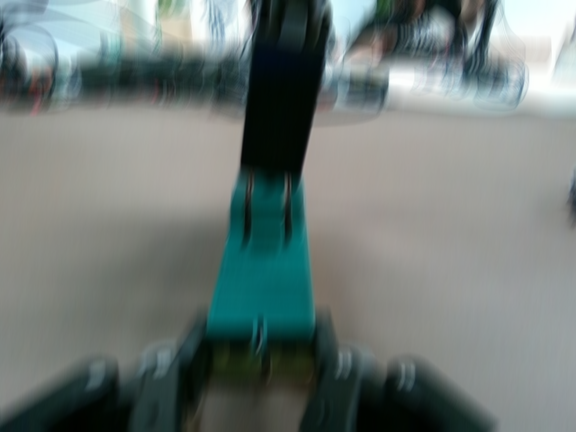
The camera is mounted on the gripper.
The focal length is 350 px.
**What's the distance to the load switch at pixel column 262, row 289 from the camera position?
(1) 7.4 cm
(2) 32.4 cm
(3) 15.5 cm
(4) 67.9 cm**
3

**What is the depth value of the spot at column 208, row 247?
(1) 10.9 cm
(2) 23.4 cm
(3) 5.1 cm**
2

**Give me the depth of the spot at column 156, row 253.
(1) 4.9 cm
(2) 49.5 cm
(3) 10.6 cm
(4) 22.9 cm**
4

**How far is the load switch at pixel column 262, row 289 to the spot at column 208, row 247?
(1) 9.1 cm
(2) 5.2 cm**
1

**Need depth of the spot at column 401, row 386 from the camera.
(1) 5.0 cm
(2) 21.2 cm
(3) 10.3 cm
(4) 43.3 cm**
3

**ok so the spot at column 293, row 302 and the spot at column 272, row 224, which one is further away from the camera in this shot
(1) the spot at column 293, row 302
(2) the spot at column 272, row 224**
2

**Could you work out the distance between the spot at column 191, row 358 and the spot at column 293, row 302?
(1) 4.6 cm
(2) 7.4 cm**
1

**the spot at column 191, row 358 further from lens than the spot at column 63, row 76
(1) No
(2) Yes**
1

